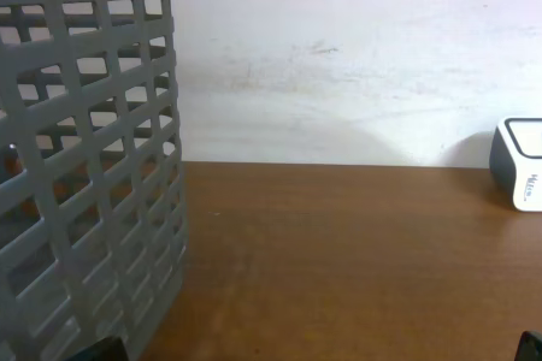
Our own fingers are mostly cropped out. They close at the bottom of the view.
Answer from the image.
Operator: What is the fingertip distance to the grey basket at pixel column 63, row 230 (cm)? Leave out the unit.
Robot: 15.1
